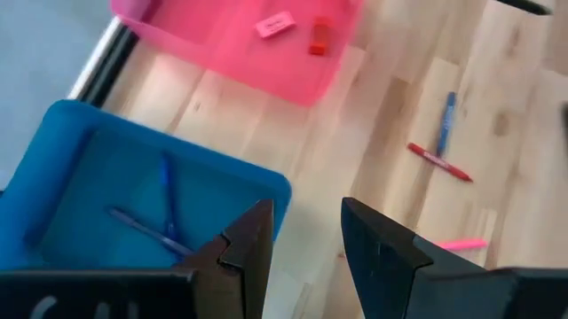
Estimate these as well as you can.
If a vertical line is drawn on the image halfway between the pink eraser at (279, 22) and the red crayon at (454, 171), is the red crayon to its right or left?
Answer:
right
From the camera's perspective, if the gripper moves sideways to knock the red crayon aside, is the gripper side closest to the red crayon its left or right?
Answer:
right
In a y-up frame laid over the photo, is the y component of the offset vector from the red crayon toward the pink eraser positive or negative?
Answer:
positive
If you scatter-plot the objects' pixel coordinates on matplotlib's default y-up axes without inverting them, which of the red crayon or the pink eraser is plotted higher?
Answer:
the red crayon
